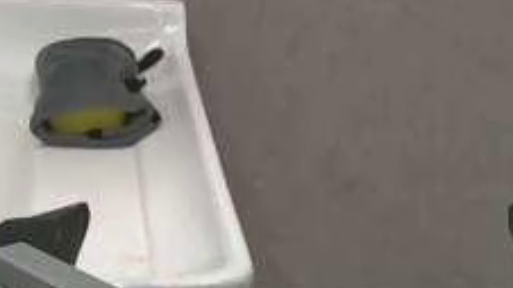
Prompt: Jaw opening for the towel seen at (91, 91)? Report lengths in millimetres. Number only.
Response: 96

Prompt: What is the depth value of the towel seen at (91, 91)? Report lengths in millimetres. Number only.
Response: 742

